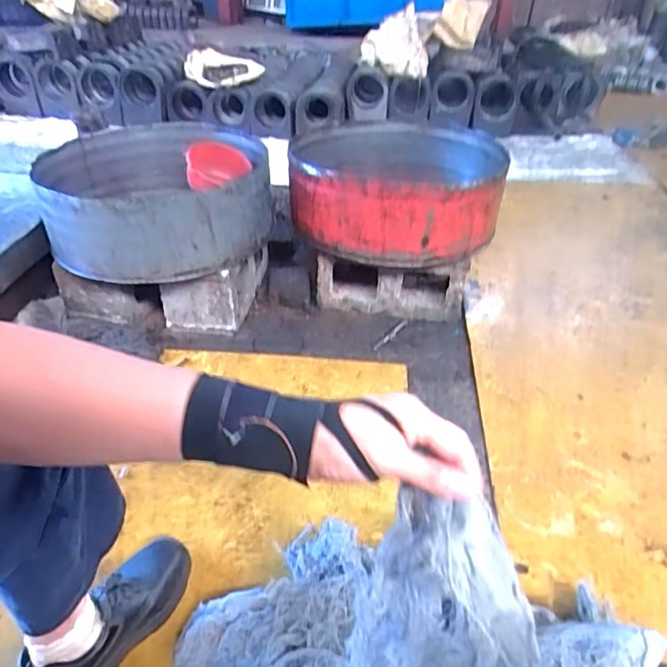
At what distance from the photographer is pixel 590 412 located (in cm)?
111.2

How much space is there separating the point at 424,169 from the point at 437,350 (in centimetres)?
60.5

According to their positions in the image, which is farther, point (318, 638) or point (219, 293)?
point (219, 293)

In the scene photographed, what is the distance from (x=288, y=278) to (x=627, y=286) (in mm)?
959

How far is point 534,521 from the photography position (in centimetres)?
89.7

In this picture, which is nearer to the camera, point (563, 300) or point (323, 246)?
point (323, 246)

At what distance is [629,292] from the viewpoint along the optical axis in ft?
4.86

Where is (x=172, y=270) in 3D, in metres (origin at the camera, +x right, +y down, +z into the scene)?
(-0.354, -0.139, 1.172)

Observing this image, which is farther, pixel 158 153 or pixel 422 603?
pixel 158 153

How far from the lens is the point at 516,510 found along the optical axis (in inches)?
35.97

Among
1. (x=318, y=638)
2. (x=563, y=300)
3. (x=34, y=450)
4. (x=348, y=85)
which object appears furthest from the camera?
(x=348, y=85)

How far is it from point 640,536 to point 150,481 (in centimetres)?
85.0

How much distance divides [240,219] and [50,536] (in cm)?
81.9

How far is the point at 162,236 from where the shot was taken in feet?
3.71

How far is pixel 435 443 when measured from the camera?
33.9cm

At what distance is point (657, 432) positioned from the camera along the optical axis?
1.07 metres

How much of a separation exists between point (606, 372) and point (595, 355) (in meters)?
0.06

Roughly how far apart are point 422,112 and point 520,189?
2.384 feet

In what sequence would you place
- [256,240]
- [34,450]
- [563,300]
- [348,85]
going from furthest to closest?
[348,85]
[563,300]
[256,240]
[34,450]

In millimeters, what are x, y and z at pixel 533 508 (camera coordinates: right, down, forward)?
(346, 303, 920)

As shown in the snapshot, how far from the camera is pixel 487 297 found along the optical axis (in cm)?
145.9

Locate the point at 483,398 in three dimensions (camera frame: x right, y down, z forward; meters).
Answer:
(0.316, 0.137, 1.119)

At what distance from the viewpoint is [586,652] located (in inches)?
21.47
